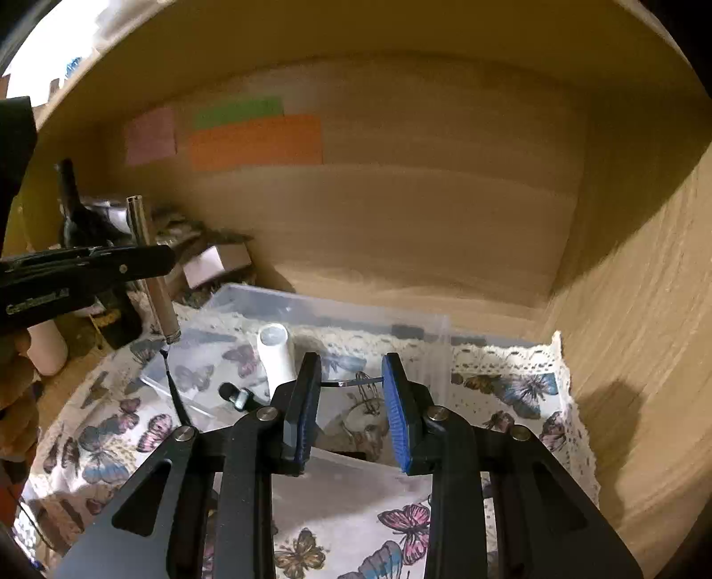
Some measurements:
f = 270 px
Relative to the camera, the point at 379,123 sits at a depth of 25.5 cm.
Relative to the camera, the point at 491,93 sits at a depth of 20.2 cm.
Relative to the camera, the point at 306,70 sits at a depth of 22.9 cm.
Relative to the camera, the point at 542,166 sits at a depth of 22.8 cm.
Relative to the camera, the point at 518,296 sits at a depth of 32.4 cm.
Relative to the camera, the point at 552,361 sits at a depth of 25.2 cm.
